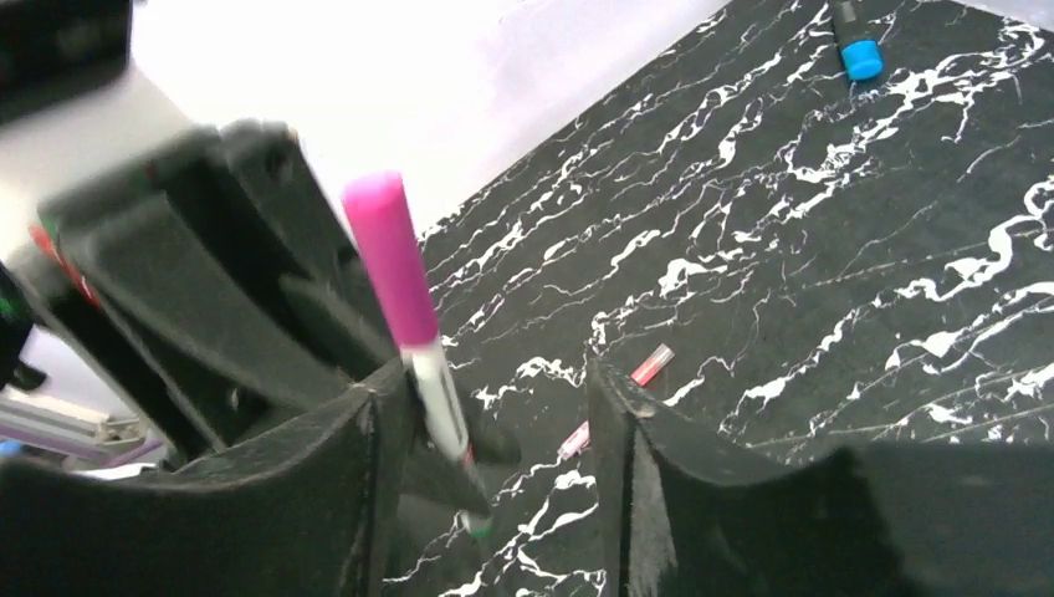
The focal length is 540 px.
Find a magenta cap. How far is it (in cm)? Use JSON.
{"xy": [374, 195], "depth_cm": 9.9}
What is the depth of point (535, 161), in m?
0.62
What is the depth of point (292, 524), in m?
0.07
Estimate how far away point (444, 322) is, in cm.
55.6
